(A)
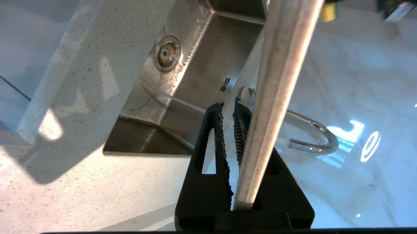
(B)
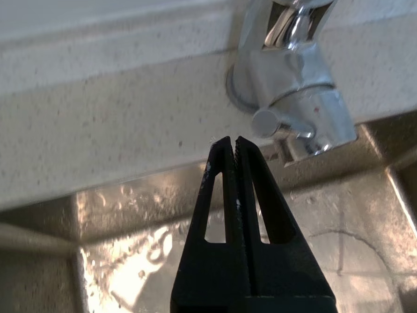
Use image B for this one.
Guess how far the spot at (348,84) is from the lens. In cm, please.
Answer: 29.6
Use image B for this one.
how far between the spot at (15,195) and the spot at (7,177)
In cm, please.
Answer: 1.7
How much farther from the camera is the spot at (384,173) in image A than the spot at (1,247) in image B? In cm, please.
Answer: 28.5
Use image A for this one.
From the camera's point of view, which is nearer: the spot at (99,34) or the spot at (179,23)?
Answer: spot at (99,34)
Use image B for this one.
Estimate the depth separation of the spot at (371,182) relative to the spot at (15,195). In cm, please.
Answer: 23.4
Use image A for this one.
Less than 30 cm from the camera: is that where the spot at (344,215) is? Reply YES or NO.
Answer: NO
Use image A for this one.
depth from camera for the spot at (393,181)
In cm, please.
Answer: 55.1
